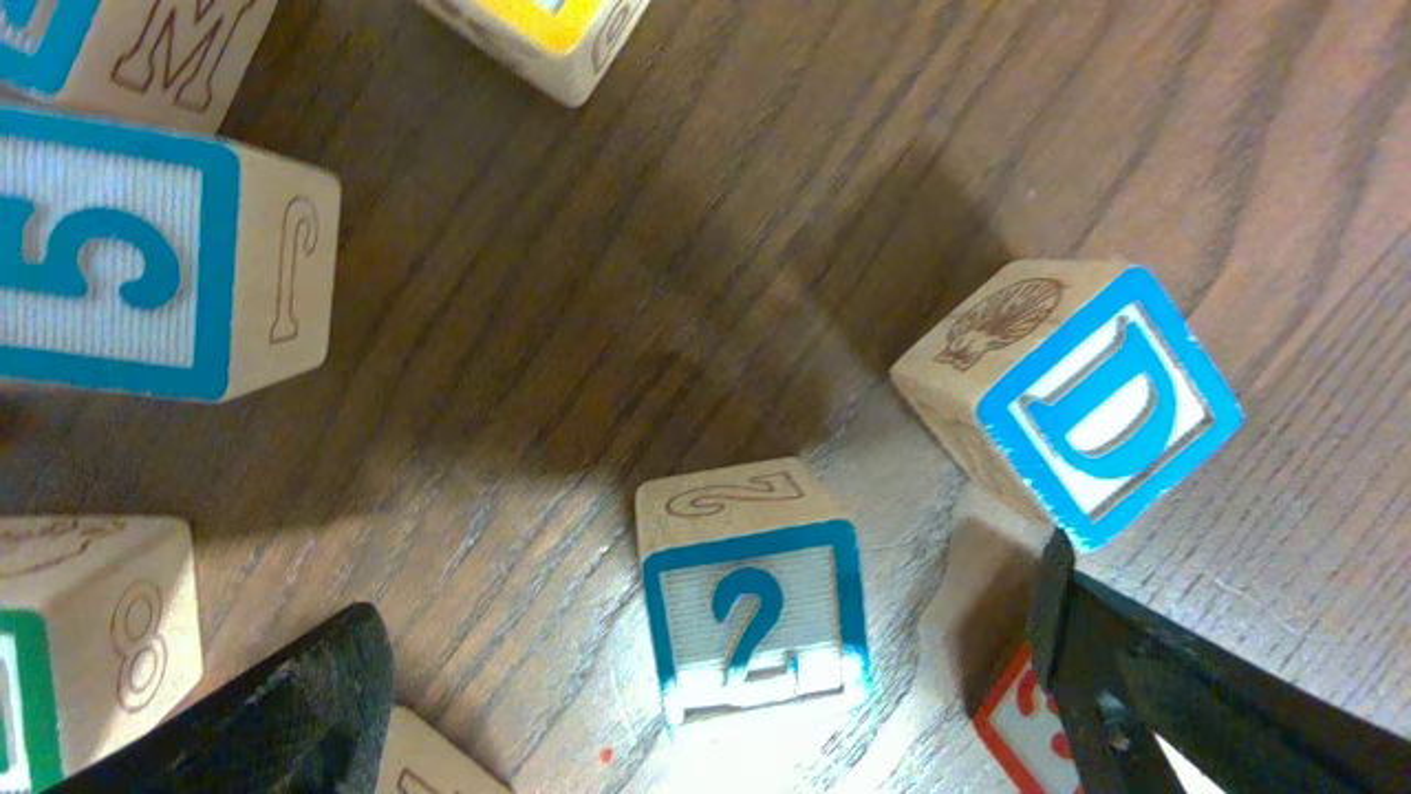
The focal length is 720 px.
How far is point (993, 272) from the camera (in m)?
0.126
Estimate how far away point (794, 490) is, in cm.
11.1
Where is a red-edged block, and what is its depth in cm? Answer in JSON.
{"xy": [1041, 739], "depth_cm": 8.7}
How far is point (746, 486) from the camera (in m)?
0.115
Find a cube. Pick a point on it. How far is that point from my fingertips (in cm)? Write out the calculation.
Where the fingertips would meet: pixel (697, 656), depth ≈ 9.5 cm
Cube: pixel (746, 537), depth ≈ 9.7 cm
Ahead = object depth - fingertip depth = 9.7 - 9.5 = 0.2 cm
Right of the fingertips ≈ 0.7 cm
Down from the fingertips ≈ -1.6 cm
Straight-line distance = √(ahead² + right² + down²) = √(0.2² + 0.7² + (-1.6)²) = 1.8 cm
